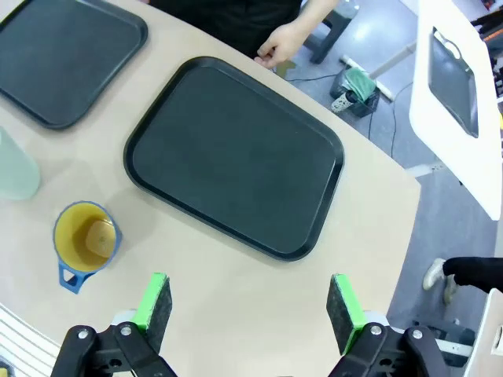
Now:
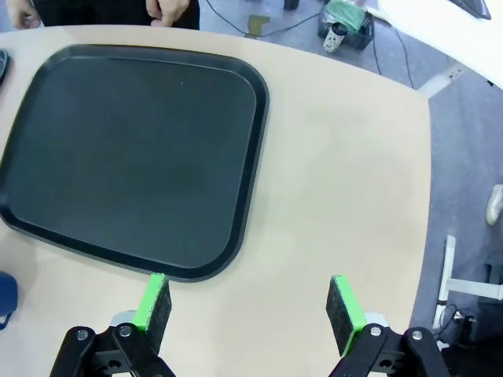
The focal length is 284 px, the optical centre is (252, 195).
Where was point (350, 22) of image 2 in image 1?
[360, 92]
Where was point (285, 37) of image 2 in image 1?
[303, 86]
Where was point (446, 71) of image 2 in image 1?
[431, 164]
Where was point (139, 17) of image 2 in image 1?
[247, 47]
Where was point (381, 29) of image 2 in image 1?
[382, 104]
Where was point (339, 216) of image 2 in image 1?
[362, 242]
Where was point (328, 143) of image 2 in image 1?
[365, 198]
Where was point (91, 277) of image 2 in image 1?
[206, 244]
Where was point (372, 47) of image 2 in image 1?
[369, 117]
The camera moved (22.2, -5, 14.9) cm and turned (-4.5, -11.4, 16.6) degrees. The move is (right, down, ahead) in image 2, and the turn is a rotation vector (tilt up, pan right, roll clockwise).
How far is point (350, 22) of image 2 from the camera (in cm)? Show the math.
Same point in image 1: (360, 92)
Lens distortion: too large to triangulate
Estimated depth: about 125.3 cm
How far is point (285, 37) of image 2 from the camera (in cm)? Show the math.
Same point in image 1: (303, 86)
Lens distortion: too large to triangulate
Estimated depth: about 135.0 cm
